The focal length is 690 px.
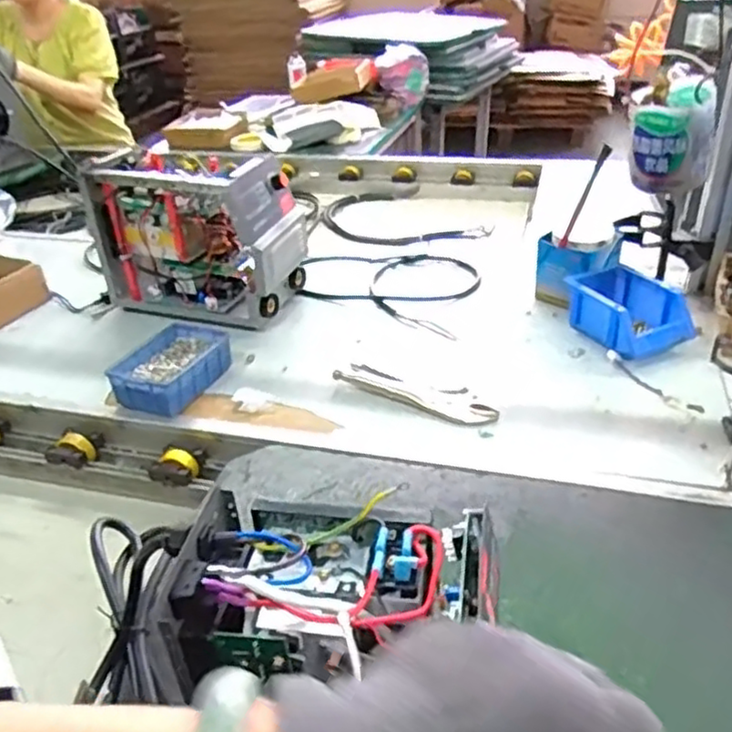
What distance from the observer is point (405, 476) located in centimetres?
73.8

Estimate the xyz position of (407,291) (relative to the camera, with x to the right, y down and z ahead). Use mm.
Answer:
(68, -122, 1135)

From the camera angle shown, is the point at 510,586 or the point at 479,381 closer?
the point at 510,586

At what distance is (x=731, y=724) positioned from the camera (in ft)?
1.658

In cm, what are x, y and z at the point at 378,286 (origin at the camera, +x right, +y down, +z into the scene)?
(2.0, -13.2, 114.5)

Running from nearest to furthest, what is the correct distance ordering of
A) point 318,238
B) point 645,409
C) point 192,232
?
point 645,409 < point 192,232 < point 318,238

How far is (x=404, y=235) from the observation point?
1.597 meters

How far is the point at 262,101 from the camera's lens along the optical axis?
2.197 meters

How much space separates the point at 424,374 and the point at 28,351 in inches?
24.68

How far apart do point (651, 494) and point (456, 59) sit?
203.0 cm

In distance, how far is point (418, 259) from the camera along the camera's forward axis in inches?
48.25

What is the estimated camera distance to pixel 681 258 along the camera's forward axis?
1.029 m

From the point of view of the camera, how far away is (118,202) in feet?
3.339

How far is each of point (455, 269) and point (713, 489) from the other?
0.591 m

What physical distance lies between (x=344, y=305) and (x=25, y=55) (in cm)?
144.7

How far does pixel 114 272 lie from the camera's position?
1098 millimetres

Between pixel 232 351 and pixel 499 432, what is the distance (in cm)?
39.8

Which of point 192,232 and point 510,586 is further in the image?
point 192,232

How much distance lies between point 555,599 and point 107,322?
32.16 inches

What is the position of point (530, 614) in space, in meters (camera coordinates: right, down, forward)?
(0.143, 0.216, 0.601)

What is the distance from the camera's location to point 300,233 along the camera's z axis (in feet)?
3.449

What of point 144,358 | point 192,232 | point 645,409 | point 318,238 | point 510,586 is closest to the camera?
point 510,586

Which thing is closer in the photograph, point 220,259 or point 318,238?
point 220,259
